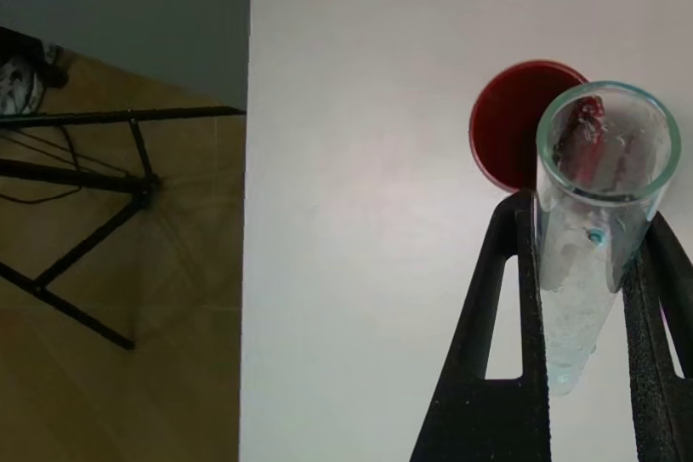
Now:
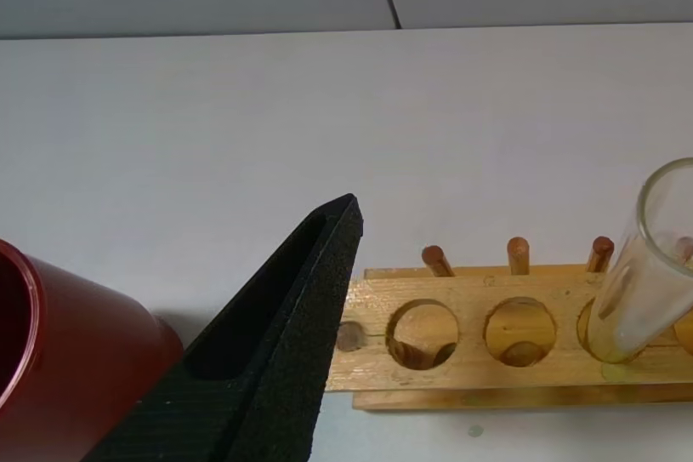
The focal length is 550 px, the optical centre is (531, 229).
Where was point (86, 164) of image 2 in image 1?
[493, 12]
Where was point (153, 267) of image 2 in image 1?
hidden
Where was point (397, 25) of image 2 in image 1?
out of view
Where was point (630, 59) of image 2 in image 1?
out of view
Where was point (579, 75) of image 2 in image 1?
out of view
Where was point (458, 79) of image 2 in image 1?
out of view
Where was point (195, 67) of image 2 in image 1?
out of view
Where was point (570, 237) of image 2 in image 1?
out of view
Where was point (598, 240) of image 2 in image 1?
out of view
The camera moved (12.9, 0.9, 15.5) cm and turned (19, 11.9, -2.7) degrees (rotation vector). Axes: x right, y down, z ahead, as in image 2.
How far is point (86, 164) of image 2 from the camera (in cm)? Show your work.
In image 1: (493, 12)
Lens distortion: small
With the camera's turn undone = (493, 12) rotated by (-19, -11.9, 2.7) degrees = (387, 197)
Disparity in x = 387 - 86 = 301 px
Pixels from centre = 387 - 531 = -144 px
Depth = (focal length · move right - pixels from centre · move ahead) / disparity = (550 · 12.9 - (-144) · 15.5) / 301 = (7095 - (-2232)) / 301 = 9327 / 301 = 31.0 cm
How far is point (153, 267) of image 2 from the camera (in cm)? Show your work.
In image 1: hidden, so can't triangulate
Estimated depth ≈ 27.8 cm
